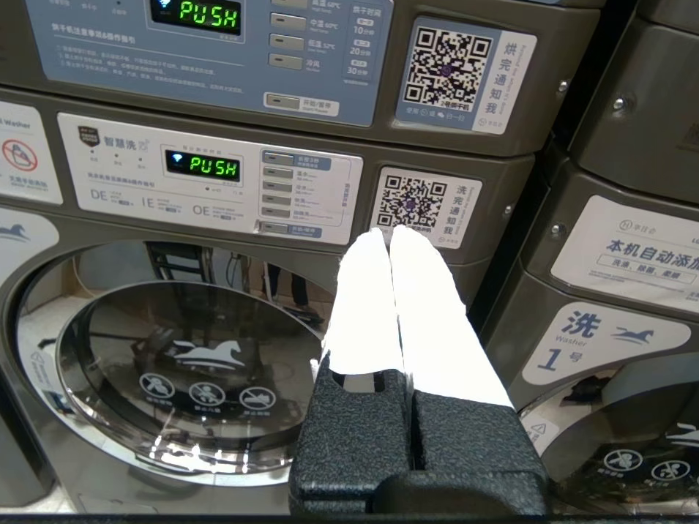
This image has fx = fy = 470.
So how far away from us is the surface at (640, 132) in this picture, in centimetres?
41.2 cm
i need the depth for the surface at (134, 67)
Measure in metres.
0.395 m
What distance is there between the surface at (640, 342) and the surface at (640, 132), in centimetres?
26.3 cm
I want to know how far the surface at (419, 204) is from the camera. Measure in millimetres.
484 mm
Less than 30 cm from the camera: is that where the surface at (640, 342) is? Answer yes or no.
no
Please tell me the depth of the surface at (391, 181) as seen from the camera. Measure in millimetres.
464 mm
